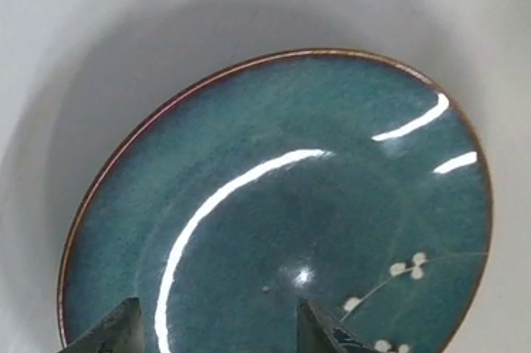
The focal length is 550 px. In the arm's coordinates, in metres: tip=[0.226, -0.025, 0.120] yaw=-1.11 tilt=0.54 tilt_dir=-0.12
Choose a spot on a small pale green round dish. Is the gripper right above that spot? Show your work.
Small pale green round dish: pixel (318, 175)
Where the gripper would land: (152, 202)
Error right in the picture ≈ 0.080 m
Error up in the picture ≈ 0.001 m
Picture right, in the arm's axes = (cos(yaw), sin(yaw)) = (cos(-1.11), sin(-1.11)) = (0.445, -0.896)
Picture up, in the arm's axes = (-sin(yaw), cos(yaw)) = (0.896, 0.445)
Move = error right × picture right + error up × picture up = 0.080 × (0.445, -0.896) + 0.001 × (0.896, 0.445) = (0.036, -0.071) m
New position = tip + move = (0.226, -0.025) + (0.036, -0.071) = (0.262, -0.096) m
Distance to move = √(0.036² + (-0.071)²) = 0.080 m
Lined up (within 0.02 m)? 0.080 ≥ 0.02, so no
